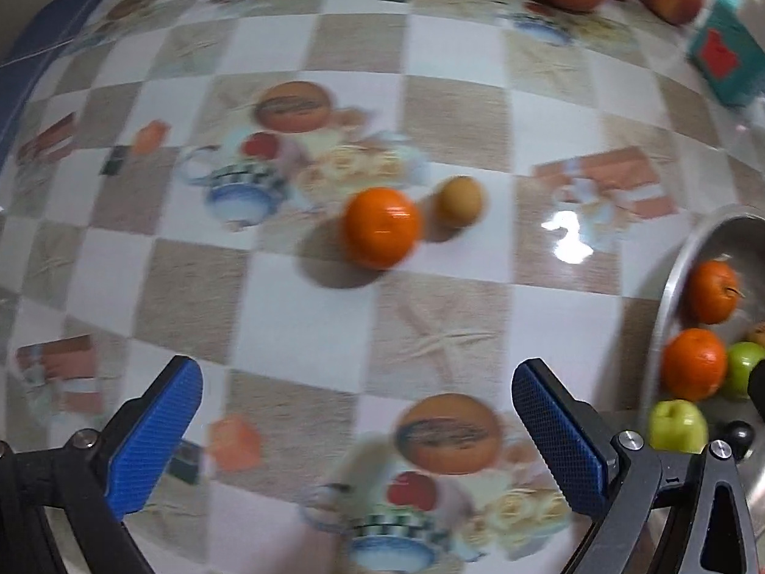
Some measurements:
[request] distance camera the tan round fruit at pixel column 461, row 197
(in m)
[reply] 0.166 m
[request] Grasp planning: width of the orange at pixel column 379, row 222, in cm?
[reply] 3.5 cm
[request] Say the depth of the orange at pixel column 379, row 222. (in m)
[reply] 0.156 m
